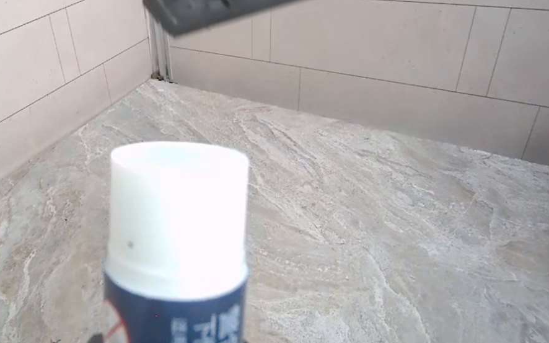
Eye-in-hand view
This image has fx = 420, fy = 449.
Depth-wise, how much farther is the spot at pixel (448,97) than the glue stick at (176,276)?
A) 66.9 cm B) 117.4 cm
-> A
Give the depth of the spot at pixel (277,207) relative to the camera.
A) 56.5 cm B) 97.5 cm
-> A
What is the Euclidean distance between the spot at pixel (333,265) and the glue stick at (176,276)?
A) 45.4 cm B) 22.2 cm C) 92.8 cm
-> A
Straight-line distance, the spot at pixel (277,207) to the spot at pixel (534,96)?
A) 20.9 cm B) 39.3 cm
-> B
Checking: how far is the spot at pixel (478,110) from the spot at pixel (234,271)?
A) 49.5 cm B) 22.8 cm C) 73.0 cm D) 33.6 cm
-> C
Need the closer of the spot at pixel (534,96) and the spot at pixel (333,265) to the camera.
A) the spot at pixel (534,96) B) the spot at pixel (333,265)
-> B
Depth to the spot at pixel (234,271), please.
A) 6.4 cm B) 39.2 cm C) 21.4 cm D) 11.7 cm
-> A
